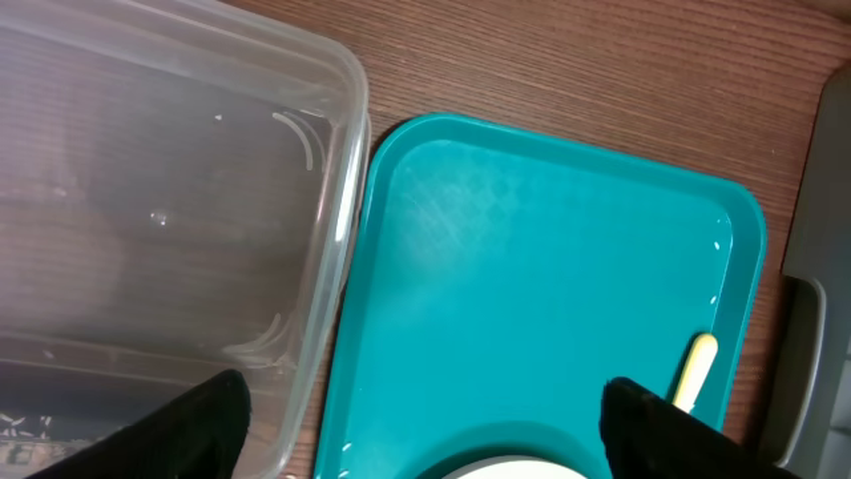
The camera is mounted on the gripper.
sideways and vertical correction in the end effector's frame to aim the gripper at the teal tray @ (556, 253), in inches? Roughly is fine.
The gripper should go 4 in right and 3 in down.
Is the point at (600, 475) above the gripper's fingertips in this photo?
No.
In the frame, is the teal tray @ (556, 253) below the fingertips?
No.
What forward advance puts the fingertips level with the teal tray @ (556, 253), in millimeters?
198 mm or so.
